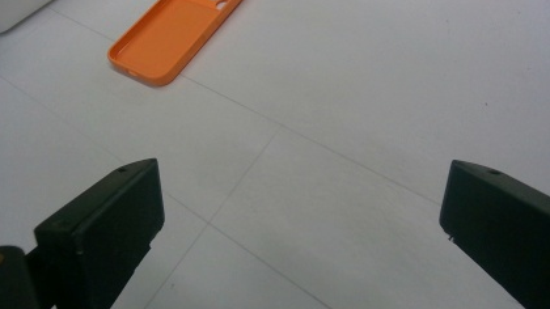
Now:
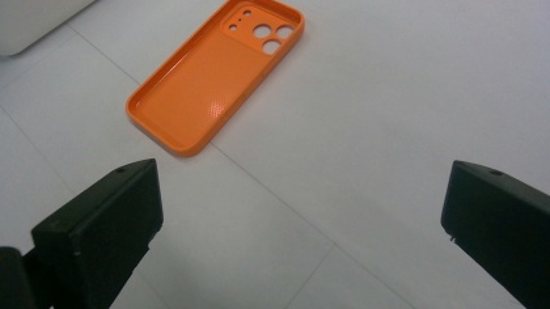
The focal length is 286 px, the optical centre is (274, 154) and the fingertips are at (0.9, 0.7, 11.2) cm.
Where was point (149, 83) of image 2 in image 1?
[127, 36]
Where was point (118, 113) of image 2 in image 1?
[101, 64]
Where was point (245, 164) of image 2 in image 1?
[209, 84]
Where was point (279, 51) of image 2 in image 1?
[227, 6]
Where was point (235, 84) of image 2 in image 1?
[195, 32]
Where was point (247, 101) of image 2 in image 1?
[207, 43]
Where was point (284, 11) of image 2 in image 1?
out of view
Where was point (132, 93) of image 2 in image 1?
[113, 44]
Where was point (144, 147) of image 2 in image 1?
[125, 85]
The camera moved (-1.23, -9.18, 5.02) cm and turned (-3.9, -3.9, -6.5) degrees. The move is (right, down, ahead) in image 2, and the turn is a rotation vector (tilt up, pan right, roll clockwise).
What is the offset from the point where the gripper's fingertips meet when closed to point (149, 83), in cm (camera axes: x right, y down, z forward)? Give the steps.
In image 1: (127, 36)
Lens distortion: small
Corrected for the turn = (127, 36) rotated by (3.9, 3.9, 6.5) degrees = (162, 2)
Parallax in y = 2 − 83 = -81 px
Pixels from centre = 2 − 154 = -152 px
Depth = (focal length × move down − pixels from centre × move ahead) / parallax = (286 × (-9.18) − (-152) × 5.02) / (-81) = (-2625.48 − (-763.04)) / (-81) = -1862.44 / (-81) = 23.0 cm
Right of the camera = (x − centre x) × depth / focal length = (149 − 274) × 23.0 / 286 = -10.1 cm
Down from the camera = (y − centre y) × depth / focal length = (83 − 154) × 23.0 / 286 = -5.7 cm
From the fingertips = (right, down, depth) − fingertips = (-10.1, -5.7, 23.0) − (0.9, 0.7, 11.2) = (-11.0, -6.4, 11.8) cm
Between the fingers? no
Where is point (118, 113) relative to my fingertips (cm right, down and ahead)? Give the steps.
In image 1: (101, 64)
Lens distortion: small
Corrected for the turn = (101, 64) rotated by (3.9, 3.9, 6.5) degrees = (135, 28)
Parallax in y = 28 − 113 = -85 px
Pixels from centre = 28 − 154 = -126 px
Depth = (focal length × move down − pixels from centre × move ahead) / parallax = (286 × (-9.18) − (-126) × 5.02) / (-85) = (-2625.48 − (-632.52)) / (-85) = -1992.96 / (-85) = 23.4 cm
Right of the camera = (x − centre x) × depth / focal length = (118 − 274) × 23.4 / 286 = -12.8 cm
Down from the camera = (y − centre y) × depth / focal length = (113 − 154) × 23.4 / 286 = -3.4 cm
From the fingertips = (right, down, depth) − fingertips = (-12.8, -3.4, 23.4) − (0.9, 0.7, 11.2) = (-13.7, -4.1, 12.2) cm
Between the fingers? no
